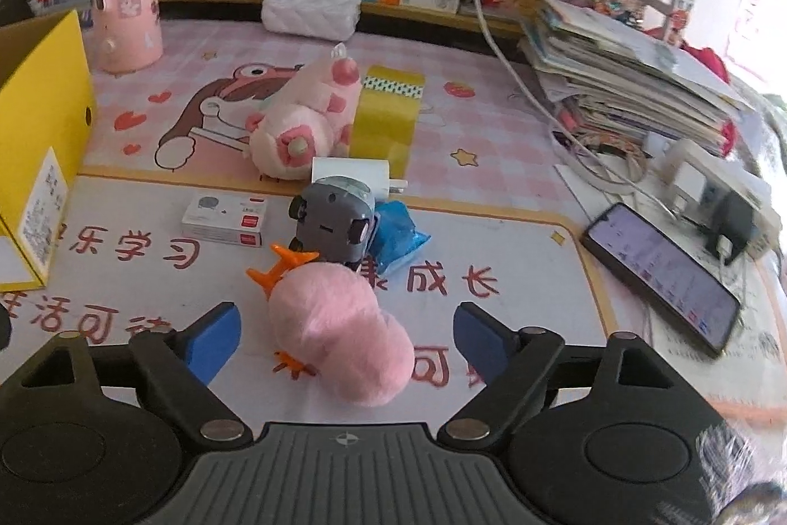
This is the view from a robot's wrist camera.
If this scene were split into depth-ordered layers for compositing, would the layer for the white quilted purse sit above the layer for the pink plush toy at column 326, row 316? No
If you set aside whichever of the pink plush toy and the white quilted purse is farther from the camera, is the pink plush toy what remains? Yes
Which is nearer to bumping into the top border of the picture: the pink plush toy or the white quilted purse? The white quilted purse
